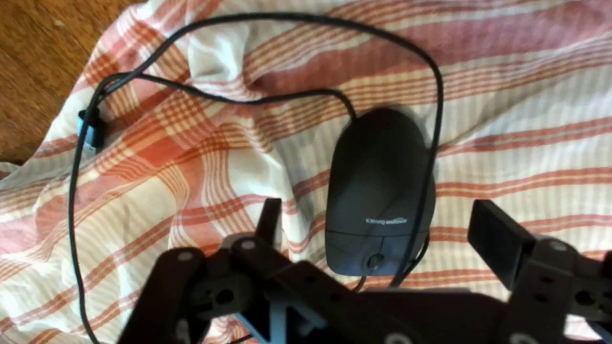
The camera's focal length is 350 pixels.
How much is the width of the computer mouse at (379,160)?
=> roughly 2.3in
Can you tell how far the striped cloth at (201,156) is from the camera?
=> Roughly 7.7in.
